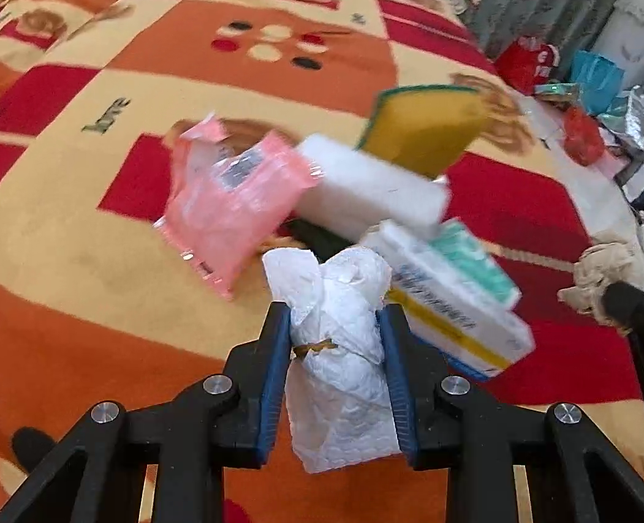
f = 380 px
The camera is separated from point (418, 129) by 17 cm.
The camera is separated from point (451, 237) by 24 cm.
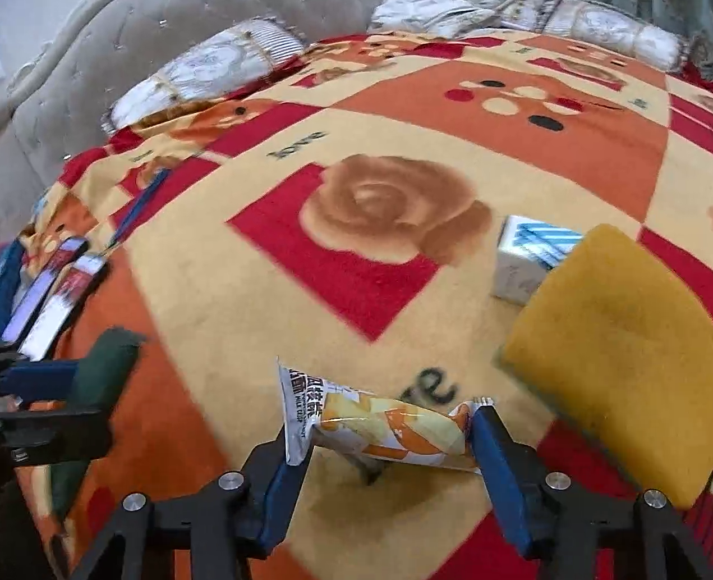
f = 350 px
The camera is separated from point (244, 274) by 20 cm.
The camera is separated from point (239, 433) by 14 cm.
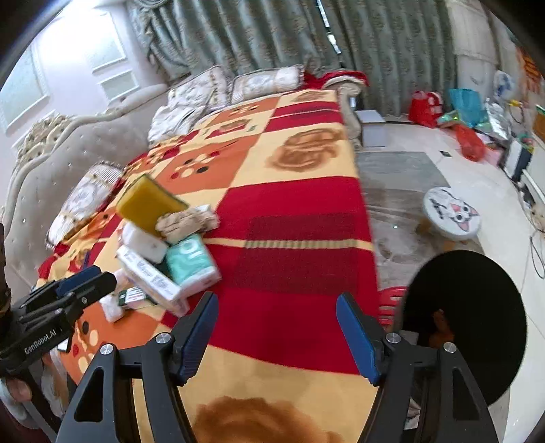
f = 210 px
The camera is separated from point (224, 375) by 17 cm.
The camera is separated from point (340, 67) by 123 cm.
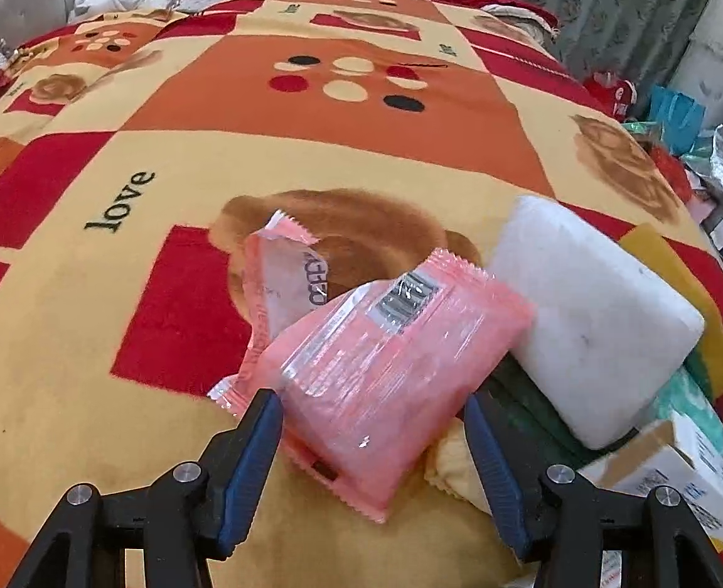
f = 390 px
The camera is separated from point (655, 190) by 31 cm.
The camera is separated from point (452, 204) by 23 cm.
